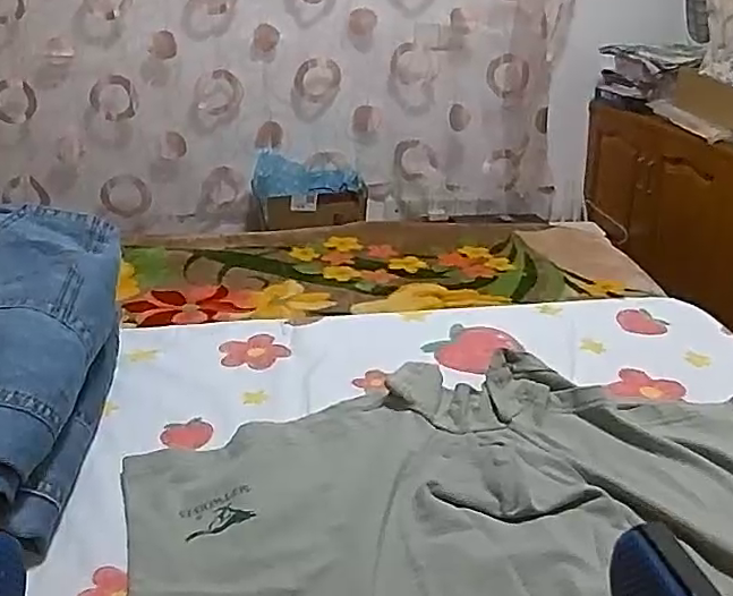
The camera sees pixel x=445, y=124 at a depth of 222.3 cm.
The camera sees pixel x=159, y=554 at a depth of 32.3 cm.
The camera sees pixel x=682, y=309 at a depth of 62.1 cm.
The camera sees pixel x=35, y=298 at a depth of 39.7 cm.
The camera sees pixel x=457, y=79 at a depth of 217.8 cm.
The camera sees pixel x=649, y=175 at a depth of 205.2 cm.
